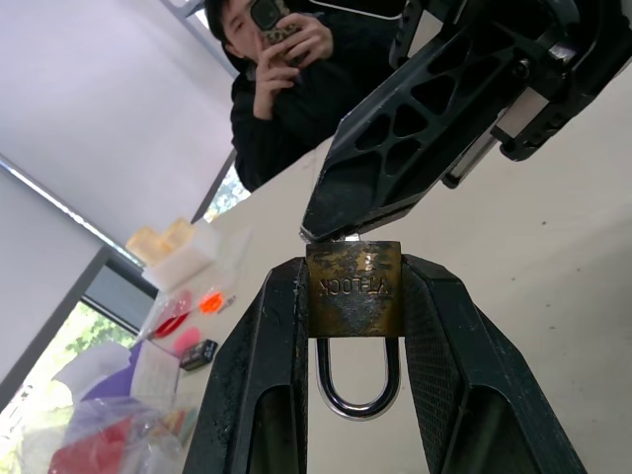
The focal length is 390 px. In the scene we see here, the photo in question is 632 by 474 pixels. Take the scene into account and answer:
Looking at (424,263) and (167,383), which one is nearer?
(424,263)

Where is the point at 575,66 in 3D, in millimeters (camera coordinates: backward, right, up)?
(-95, 64, 43)

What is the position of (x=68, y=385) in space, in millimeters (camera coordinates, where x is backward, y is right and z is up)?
(-405, -260, -155)

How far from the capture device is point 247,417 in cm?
5.6

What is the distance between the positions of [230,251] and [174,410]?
314mm

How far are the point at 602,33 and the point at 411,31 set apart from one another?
54 mm

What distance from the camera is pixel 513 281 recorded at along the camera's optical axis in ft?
0.870

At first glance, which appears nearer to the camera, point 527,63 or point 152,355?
point 527,63

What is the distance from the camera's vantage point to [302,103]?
93.7 centimetres

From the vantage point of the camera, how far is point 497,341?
0.216 feet

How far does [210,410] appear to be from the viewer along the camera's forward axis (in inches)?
2.31

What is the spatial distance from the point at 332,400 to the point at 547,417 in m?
0.057

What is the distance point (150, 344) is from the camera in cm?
44.6

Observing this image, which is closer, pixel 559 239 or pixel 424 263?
pixel 424 263

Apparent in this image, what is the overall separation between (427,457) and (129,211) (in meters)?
1.000

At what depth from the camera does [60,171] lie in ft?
2.918

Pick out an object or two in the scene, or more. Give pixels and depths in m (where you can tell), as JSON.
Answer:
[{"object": "phone", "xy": [266, 13]}, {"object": "key", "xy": [348, 238], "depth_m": 0.107}, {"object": "brass padlock", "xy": [354, 285], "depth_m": 0.096}]

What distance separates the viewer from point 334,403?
102 millimetres
